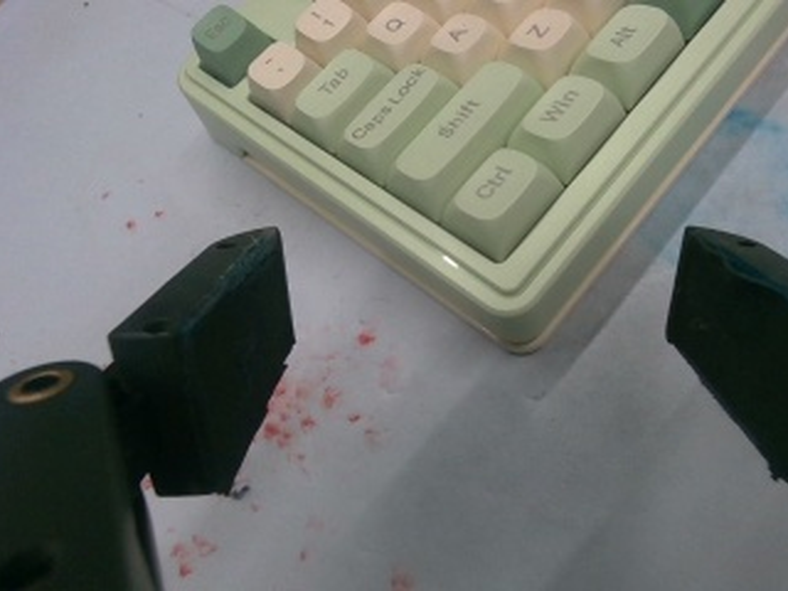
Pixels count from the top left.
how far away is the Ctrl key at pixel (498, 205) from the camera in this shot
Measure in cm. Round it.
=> 11 cm.
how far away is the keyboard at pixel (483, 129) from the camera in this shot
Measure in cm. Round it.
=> 12 cm.
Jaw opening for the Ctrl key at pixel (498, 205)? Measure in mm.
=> 22 mm.
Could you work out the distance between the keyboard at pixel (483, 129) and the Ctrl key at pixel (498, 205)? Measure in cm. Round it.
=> 2 cm.
